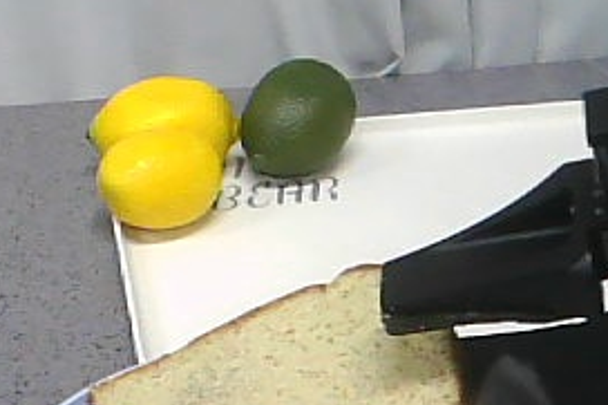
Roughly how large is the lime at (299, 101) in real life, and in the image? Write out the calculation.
Actual size: about 7.1 cm
Endpoints: (299, 59), (299, 175)
Size in pixels = 175 - 59 = 116 px
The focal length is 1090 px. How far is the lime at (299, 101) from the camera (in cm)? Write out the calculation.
Distance from the camera = focal length * actual size / size in pixels = 1090 * 7.1 / 116 = 66.7 cm
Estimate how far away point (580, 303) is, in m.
0.314
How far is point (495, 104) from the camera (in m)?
0.782
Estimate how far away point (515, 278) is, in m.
0.322
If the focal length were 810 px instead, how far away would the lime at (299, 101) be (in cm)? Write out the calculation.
Distance from the camera = focal length * actual size / size in pixels = 810 * 7.1 / 116 = 49.6 cm
